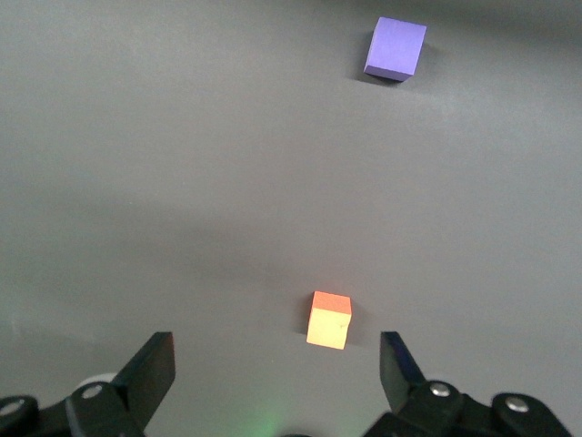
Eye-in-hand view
Query: Guess how far the spot at (x=328, y=265) is from the lens. Answer in a sentence.
Result: The spot at (x=328, y=265) sits 0.586 m from the camera.
Query: I want to know how far the purple block @ (x=396, y=49) is from the camera. Answer in a sentence.
Result: In this image, the depth of the purple block @ (x=396, y=49) is roughly 0.450 m.
Query: Can you tell me which is farther away, the spot at (x=439, y=269) or the spot at (x=225, y=396)? Answer in a sentence.
Result: Between the spot at (x=439, y=269) and the spot at (x=225, y=396), the greater distance from the camera belongs to the spot at (x=225, y=396).
